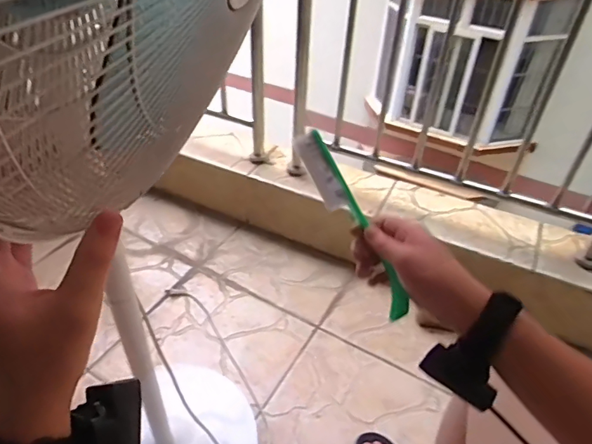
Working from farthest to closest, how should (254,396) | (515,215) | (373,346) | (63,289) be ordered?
(515,215) → (373,346) → (254,396) → (63,289)

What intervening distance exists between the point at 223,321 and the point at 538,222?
989mm

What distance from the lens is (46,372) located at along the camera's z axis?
25.4 cm

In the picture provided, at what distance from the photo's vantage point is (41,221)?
23.1 centimetres

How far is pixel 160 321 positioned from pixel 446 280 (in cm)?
104.0

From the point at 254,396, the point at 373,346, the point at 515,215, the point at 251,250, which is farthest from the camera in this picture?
the point at 251,250

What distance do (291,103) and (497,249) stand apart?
0.752 metres

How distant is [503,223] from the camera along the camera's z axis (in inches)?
55.74

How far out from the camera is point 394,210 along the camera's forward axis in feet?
4.689

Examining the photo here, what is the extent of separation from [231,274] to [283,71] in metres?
0.658

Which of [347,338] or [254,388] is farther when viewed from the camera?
[347,338]

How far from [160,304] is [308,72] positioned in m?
0.822

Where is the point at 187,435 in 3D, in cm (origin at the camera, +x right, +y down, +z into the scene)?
(-23.2, 45.6, 96.4)

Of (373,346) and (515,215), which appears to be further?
(515,215)

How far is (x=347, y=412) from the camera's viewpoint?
1132 mm

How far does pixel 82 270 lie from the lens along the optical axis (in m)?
0.258

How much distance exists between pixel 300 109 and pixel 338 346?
2.398 feet

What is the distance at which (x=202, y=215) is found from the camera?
5.597 ft

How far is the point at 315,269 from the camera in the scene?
4.802ft

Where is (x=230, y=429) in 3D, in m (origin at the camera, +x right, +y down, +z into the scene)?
(-0.154, 0.483, 1.052)

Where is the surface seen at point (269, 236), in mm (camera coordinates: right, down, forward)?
(-93, 51, 1611)

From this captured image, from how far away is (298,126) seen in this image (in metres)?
1.474

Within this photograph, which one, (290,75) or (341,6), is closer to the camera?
(341,6)
